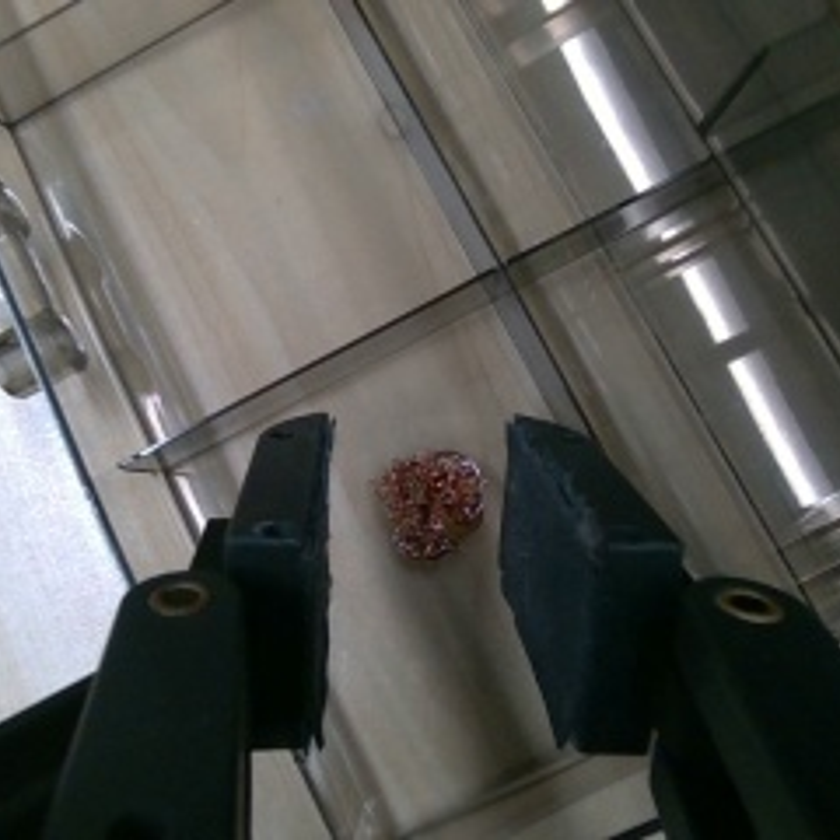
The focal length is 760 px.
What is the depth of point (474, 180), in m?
0.13
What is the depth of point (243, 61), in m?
0.14
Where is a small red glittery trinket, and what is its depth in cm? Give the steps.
Pixel: (432, 505)
Endpoints: (420, 453), (449, 550)
Size in the image = sqrt((449 - 420)**2 + (550 - 453)**2) = 101 px
True size ~ 1.6 cm
Depth = focal length * true size / size in the image = 760 * 1.6 / 101 = 12.0 cm
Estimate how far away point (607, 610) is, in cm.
6.8
